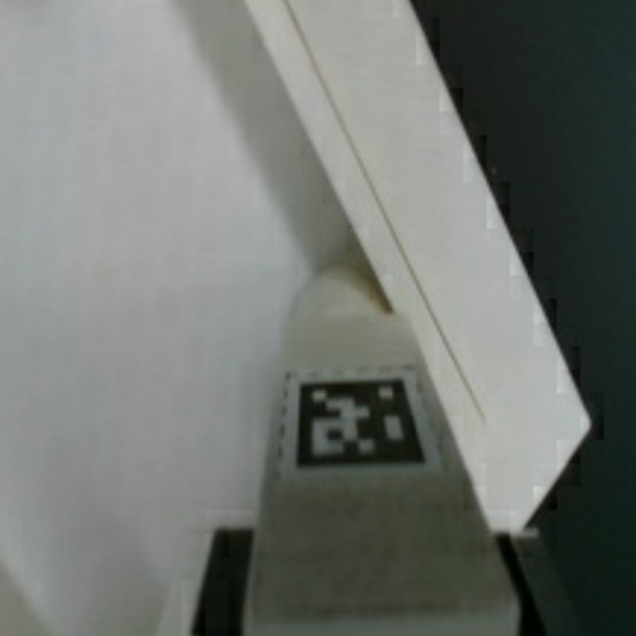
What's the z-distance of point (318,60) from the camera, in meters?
0.106 meters
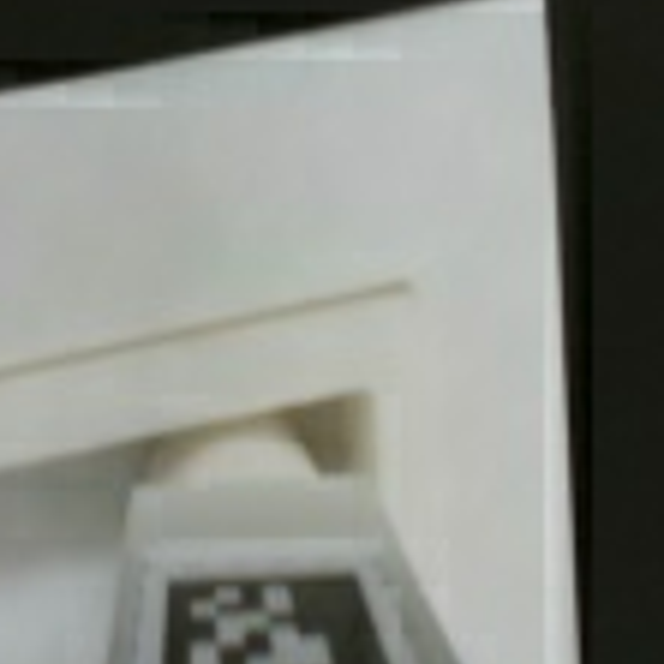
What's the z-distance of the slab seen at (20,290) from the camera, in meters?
0.119 meters
